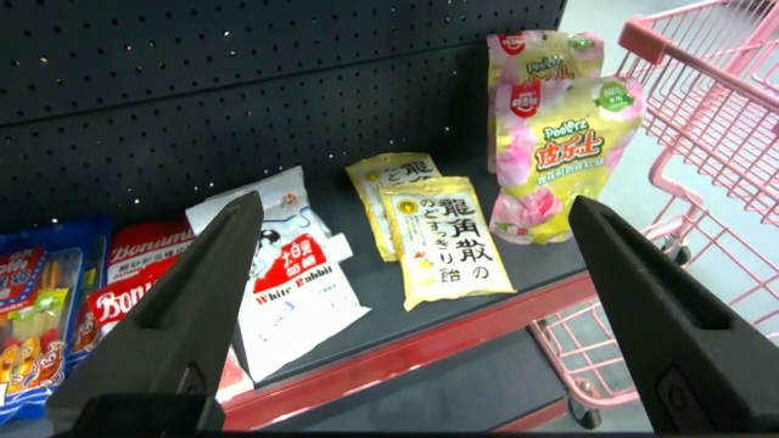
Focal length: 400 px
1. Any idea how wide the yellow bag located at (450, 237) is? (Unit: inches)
I'd put it at 4.7 in.
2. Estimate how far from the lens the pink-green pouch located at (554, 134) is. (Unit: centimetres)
The camera is 43.7 cm from the pink-green pouch located at (554, 134).
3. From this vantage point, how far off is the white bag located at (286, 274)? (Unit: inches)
Somewhere near 17.2 in.
